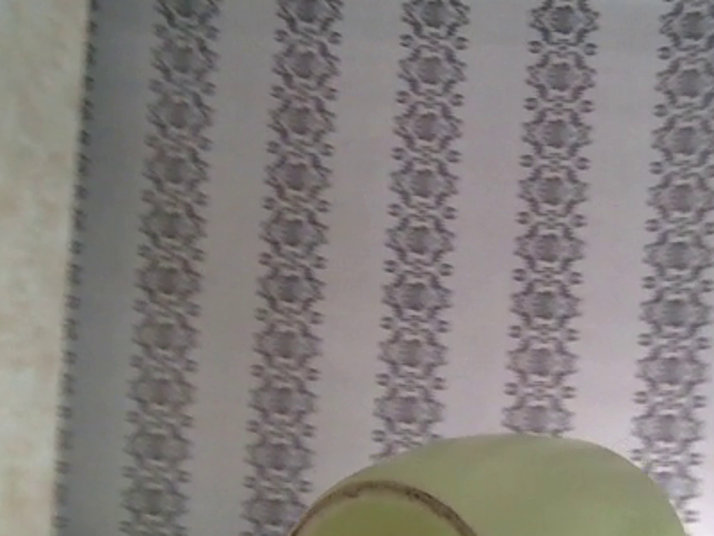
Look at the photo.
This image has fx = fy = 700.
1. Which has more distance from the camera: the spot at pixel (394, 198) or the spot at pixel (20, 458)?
spot at pixel (394, 198)
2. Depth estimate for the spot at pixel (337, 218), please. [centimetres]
75.2
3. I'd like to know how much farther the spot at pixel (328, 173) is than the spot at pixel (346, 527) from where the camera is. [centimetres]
61.4
